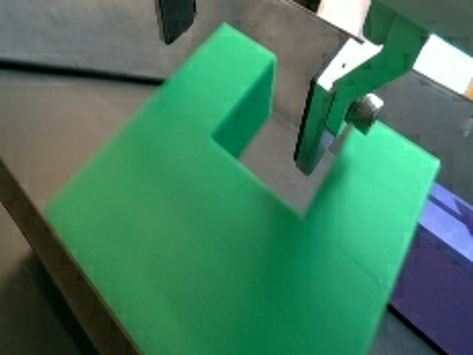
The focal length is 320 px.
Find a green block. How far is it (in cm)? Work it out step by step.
Location: (237, 298)
Endpoints: (101, 149), (375, 325)
Span in pixels = sqrt((375 - 101)^2 + (325 - 149)^2) = 326 px
Physical span ≈ 10.6 cm
Depth = focal length * physical span / span in pixels = 320 * 10.6 / 326 = 10.4 cm
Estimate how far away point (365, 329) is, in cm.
9.3
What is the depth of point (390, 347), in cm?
19.9
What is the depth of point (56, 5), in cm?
29.3
